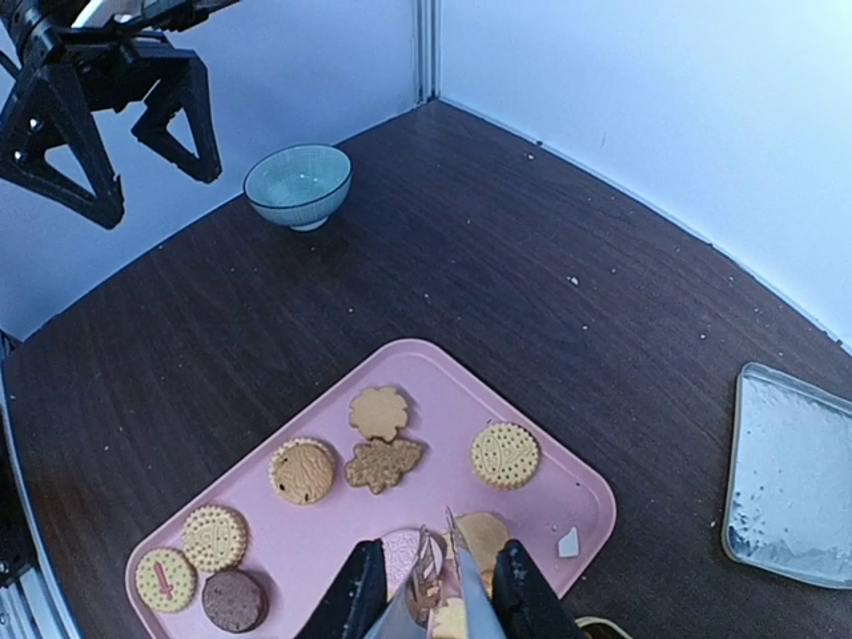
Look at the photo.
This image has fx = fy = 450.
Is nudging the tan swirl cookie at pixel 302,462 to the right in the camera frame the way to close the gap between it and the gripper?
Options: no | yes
yes
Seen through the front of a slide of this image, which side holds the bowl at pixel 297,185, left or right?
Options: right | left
left
